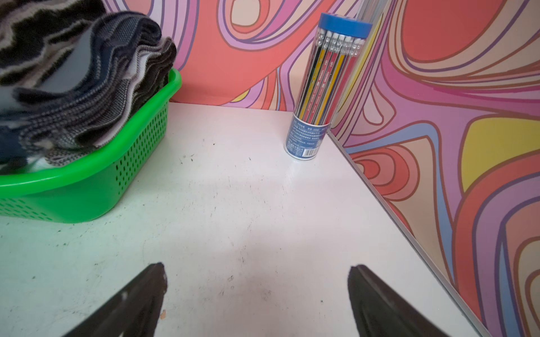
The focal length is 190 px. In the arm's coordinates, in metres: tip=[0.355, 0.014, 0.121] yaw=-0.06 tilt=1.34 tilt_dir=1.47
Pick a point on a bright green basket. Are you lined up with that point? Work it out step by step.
Bright green basket: pixel (72, 193)
Spot straight below the gripper: (238, 333)
Gap right in the picture: about -0.157 m
Gap up in the picture: about 0.070 m
Picture right, in the arm's axes = (cos(yaw), sin(yaw)) = (cos(-0.06), sin(-0.06)) = (0.998, -0.060)
Picture up, in the arm's axes = (-sin(yaw), cos(yaw)) = (0.060, 0.998)
Move = gap right * picture right + gap up * picture up = -0.157 * (0.998, -0.060) + 0.070 * (0.060, 0.998) = (-0.152, 0.079) m
Target = tip + move = (0.355, 0.014) + (-0.152, 0.079) = (0.203, 0.093) m
Distance to move = sqrt((-0.152)^2 + 0.079^2) = 0.171 m
Lined up (within 0.02 m)? 0.171 >= 0.02, so no
